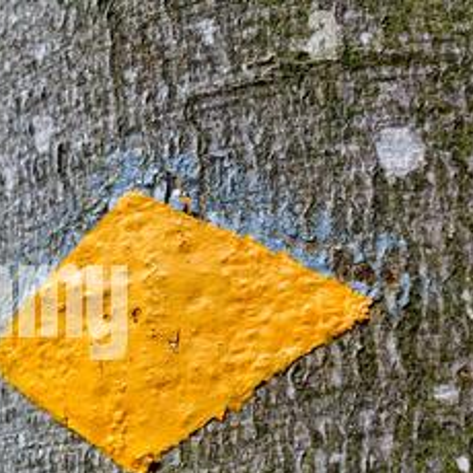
If I'm looking through this camera, how far away is the yellow diamond marker? Answer: About 59.6 cm
